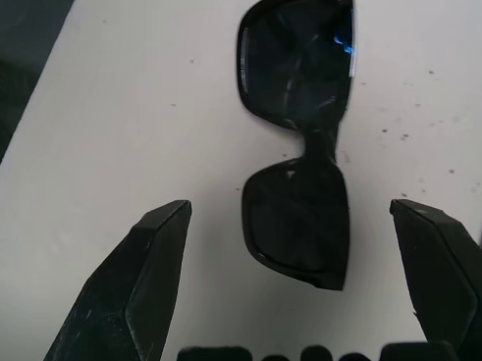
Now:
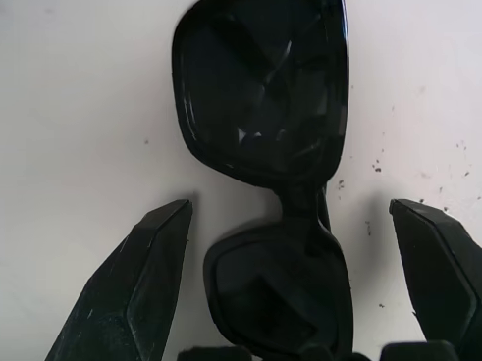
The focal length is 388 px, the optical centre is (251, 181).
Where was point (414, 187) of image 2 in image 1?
[372, 107]
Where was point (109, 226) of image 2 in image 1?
[140, 156]
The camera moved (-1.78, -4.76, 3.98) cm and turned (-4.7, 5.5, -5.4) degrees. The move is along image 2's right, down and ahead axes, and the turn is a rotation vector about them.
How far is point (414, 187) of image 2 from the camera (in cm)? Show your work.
Match in image 1: (372, 107)
Lens distortion: small
With the camera's turn undone = (372, 107) rotated by (4.7, -5.5, 5.4) degrees = (342, 86)
Parallax in y = 86 − 187 = -101 px
Pixels from centre = 86 − 181 = -95 px
Depth = (focal length × move down − pixels from centre × move ahead) ÷ parallax = (388 × (-4.76) − (-95) × 3.98) ÷ (-101) = (-1846.88 − (-378.1)) ÷ (-101) = -1468.78 ÷ (-101) = 14.5 cm
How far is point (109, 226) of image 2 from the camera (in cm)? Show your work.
Match in image 1: (140, 156)
Lens distortion: small
With the camera's turn undone = (140, 156) rotated by (4.7, -5.5, 5.4) degrees = (102, 110)
Parallax in y = 110 − 226 = -116 px
Pixels from centre = 110 − 181 = -71 px
Depth = (focal length × move down − pixels from centre × move ahead) ÷ parallax = (388 × (-4.76) − (-71) × 3.98) ÷ (-116) = (-1846.88 − (-282.58)) ÷ (-116) = -1564.3 ÷ (-116) = 13.5 cm
